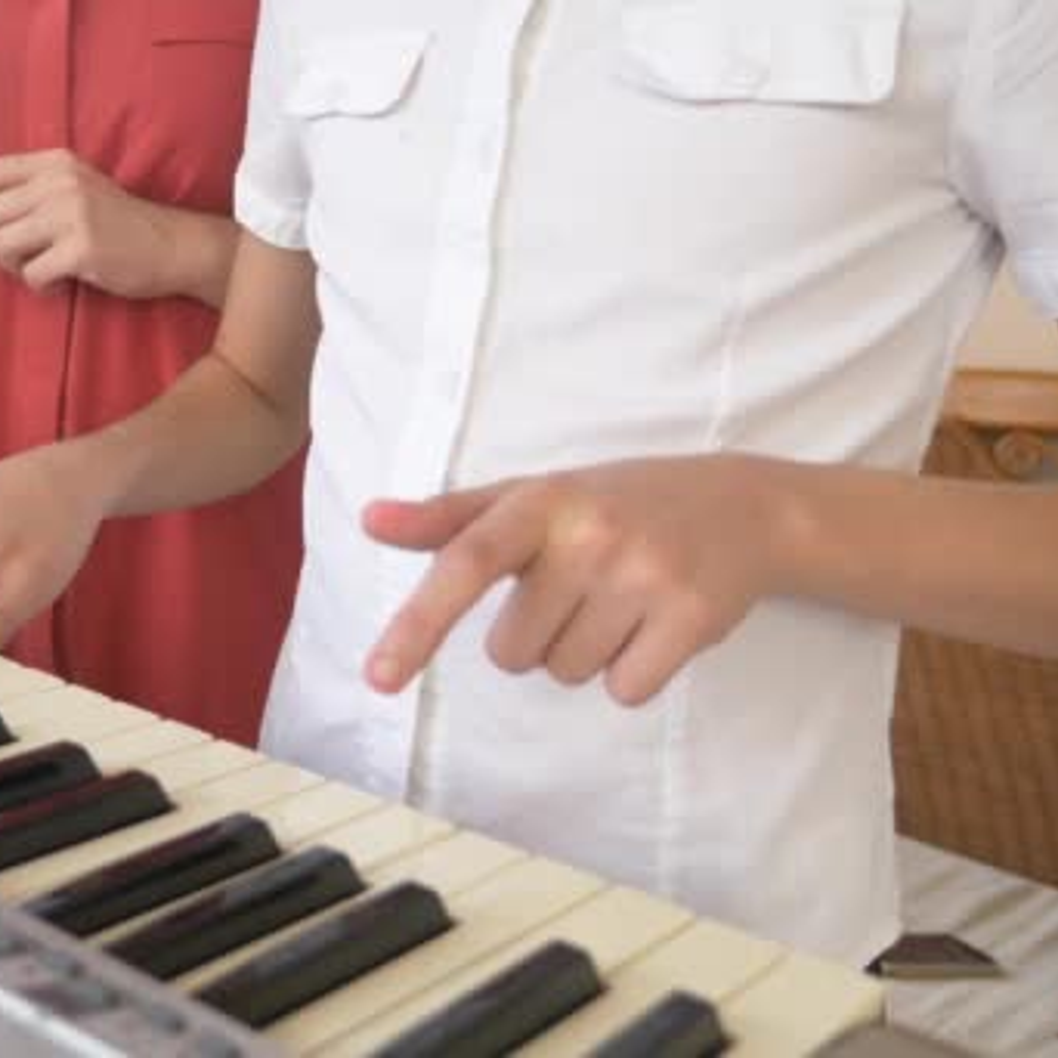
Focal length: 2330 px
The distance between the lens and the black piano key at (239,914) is 26.3 inches.
